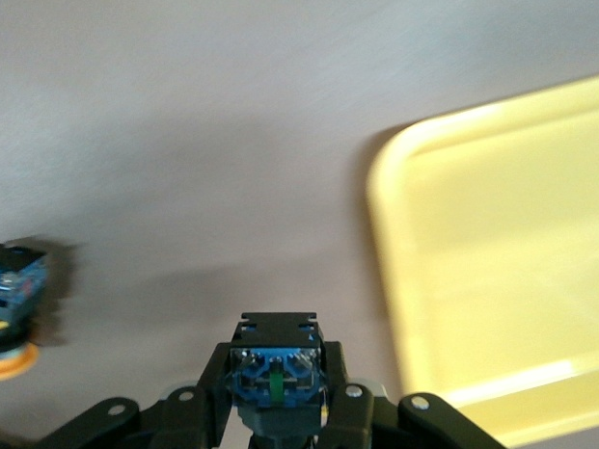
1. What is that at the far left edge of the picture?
It is a partly visible device with a black top, a translucent blue section and an orange rounded piece at the bottom.
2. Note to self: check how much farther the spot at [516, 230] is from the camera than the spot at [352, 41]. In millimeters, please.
Approx. 45 mm.
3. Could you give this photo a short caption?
A wrist camera's view of a black and blue gripper over a grey surface, beside a yellow tray.
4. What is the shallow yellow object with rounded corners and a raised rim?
It looks like a yellow plastic tray or shallow bin.
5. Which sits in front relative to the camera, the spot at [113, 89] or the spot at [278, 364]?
The spot at [278, 364].
